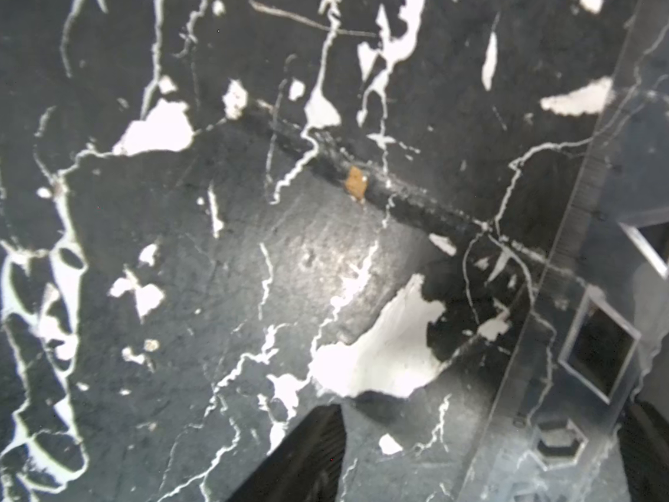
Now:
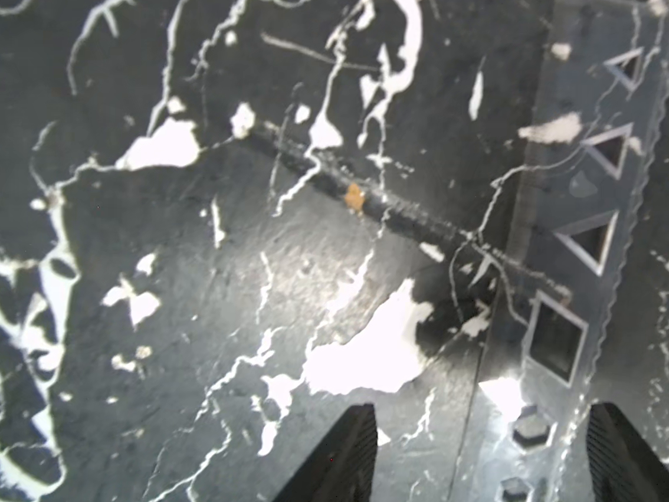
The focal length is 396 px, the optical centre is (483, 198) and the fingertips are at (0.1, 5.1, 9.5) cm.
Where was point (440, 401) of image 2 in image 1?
[456, 410]
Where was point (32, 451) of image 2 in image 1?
[57, 438]
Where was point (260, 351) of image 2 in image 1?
[264, 348]
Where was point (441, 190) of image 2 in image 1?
[451, 174]
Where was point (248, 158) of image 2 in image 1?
[243, 140]
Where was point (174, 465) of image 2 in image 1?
[186, 461]
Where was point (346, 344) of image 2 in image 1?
[352, 344]
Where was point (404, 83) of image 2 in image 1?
[406, 50]
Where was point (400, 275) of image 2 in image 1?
[408, 270]
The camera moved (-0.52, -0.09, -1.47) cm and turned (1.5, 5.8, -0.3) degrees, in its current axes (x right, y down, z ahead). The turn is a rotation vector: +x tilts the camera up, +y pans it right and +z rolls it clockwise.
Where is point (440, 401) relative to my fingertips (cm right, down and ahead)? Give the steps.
Match in image 1: (456, 410)
Lens distortion: small
Without the rotation = (456, 410) rotated by (-1.5, -5.8, 0.3) degrees = (413, 426)
Disparity in x = 413 - 440 = -27 px
Pixels from centre = 413 - 483 = -70 px
Depth = (focal length * move right - pixels from centre * move ahead) / disparity = (396 * (-0.52) - (-70) * (-1.47)) / (-27) = (-205.92 - 102.9) / (-27) = -308.82 / (-27) = 11.4 cm
Right of the camera ~ -1.2 cm
Down from the camera ~ 5.5 cm
From the fingertips = (right, down, depth) - fingertips = (-1.2, 5.5, 11.4) - (0.1, 5.1, 9.5) = (-1.3, 0.4, 1.9) cm
Would the fingertips close on that exact spot? maybe
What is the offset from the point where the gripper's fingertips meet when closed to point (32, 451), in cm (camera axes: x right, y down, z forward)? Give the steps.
Match in image 1: (57, 438)
Lens distortion: small
Without the rotation = (57, 438) rotated by (-1.5, -5.8, 0.3) degrees = (-51, 482)
Disparity in x = -51 - 32 = -83 px
Pixels from centre = -51 - 483 = -534 px
Depth = (focal length * move right - pixels from centre * move ahead) / disparity = (396 * (-0.52) - (-534) * (-1.47)) / (-83) = (-205.92 - 784.98) / (-83) = -990.9 / (-83) = 11.9 cm
Right of the camera ~ -13.6 cm
Down from the camera ~ 7.1 cm
From the fingertips = (right, down, depth) - fingertips = (-13.6, 7.1, 11.9) - (0.1, 5.1, 9.5) = (-13.7, 2.0, 2.4) cm
Would the fingertips close on that exact spot? no
